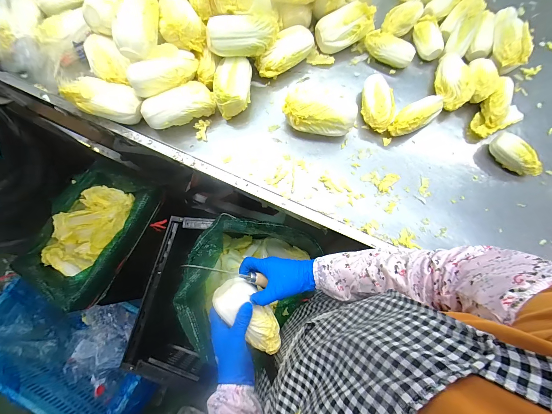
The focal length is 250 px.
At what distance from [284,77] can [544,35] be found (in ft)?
2.067

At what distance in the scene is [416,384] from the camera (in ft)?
0.558

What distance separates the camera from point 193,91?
501mm

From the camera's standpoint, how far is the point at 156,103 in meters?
0.498

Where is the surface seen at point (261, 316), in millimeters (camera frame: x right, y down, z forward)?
(-25, 185, 425)

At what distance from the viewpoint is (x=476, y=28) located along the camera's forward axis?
54.5 centimetres

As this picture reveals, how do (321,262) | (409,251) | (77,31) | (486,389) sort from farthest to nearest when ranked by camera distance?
(77,31) > (321,262) > (409,251) > (486,389)

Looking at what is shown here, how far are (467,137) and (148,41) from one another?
2.243 ft

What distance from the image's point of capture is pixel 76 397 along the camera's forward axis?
957 millimetres

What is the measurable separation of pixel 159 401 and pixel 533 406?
1418mm

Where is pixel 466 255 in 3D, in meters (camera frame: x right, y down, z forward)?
(0.235, 0.060, 0.310)

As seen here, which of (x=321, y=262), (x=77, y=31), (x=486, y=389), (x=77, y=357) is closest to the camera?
(x=486, y=389)

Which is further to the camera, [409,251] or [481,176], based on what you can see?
[481,176]

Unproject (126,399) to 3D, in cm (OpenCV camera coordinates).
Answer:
(-51.0, 65.6, 85.7)

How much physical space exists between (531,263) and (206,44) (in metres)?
0.610

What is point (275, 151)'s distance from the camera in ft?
1.772

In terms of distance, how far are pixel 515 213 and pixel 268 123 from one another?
547mm

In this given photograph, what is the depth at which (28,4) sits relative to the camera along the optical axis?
1.874 feet

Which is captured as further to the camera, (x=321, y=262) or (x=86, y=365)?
(x=86, y=365)

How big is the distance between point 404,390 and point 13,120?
1.021 metres

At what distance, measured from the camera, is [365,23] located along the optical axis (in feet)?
1.835

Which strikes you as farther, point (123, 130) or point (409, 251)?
point (123, 130)

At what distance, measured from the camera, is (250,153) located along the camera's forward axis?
543 mm
